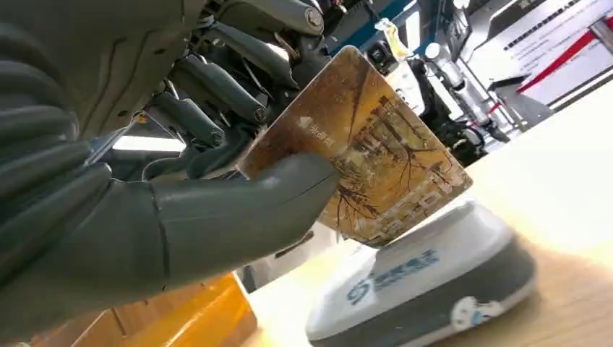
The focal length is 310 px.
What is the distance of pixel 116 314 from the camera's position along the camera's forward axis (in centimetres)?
19.6

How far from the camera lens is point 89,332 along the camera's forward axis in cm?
18.0

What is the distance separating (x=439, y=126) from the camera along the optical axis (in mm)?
1884
